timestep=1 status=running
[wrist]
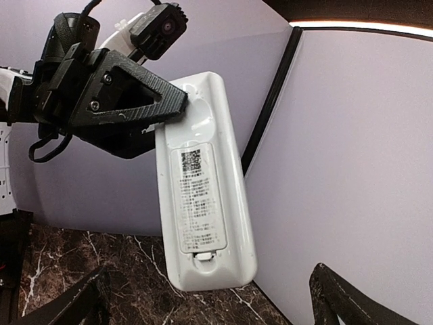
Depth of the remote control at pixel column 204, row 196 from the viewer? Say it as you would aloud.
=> five inches
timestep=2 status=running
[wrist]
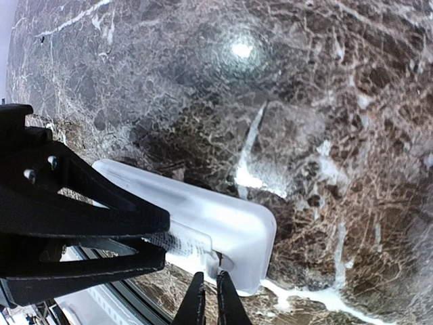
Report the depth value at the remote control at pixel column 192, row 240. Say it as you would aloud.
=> four inches
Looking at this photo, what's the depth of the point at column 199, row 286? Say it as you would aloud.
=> three inches
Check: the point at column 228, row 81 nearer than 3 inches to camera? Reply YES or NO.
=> NO
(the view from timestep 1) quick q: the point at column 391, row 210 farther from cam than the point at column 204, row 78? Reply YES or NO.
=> YES
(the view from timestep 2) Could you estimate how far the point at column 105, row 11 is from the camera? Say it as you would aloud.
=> five inches
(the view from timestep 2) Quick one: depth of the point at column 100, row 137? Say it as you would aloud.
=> six inches
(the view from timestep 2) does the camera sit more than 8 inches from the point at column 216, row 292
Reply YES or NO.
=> NO
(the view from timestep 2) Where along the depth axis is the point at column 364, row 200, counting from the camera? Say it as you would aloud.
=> three inches
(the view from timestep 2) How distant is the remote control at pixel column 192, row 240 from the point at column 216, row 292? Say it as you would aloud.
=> two inches
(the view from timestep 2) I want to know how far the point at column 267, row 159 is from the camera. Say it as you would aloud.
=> four inches
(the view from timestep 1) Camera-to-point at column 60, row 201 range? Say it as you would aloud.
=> twenty-four inches
